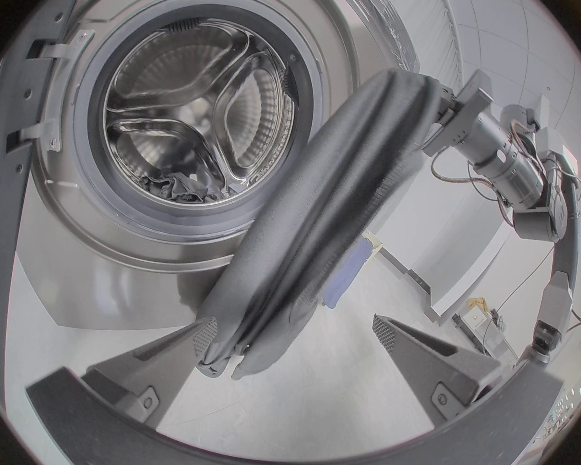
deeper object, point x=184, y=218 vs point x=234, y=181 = Point x=234, y=181
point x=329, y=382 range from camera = 40.8 cm
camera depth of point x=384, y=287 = 128.1 cm
